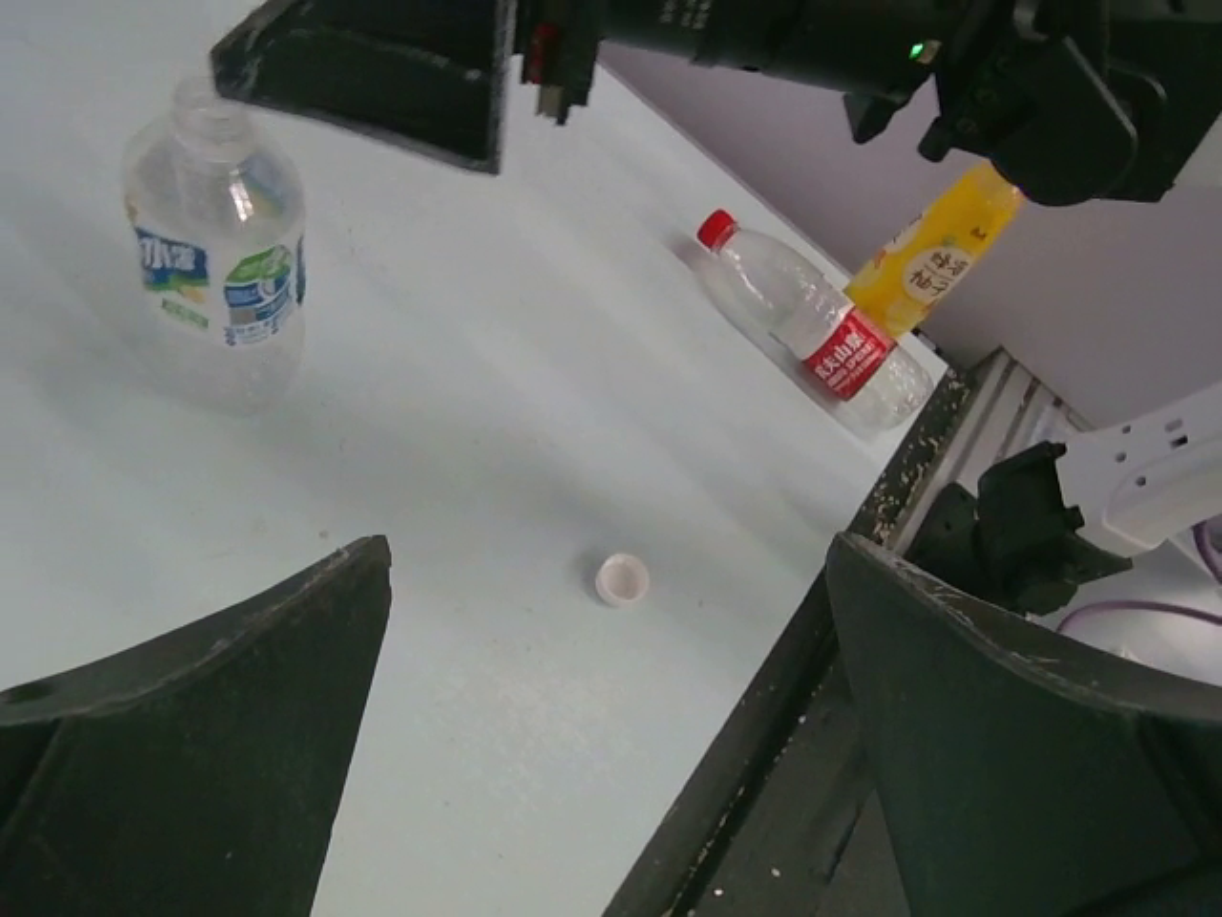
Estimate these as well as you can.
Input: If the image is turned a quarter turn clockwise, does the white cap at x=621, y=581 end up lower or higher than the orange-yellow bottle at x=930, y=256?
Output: Higher.
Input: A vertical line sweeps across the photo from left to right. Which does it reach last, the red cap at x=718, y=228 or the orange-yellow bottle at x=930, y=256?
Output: The orange-yellow bottle.
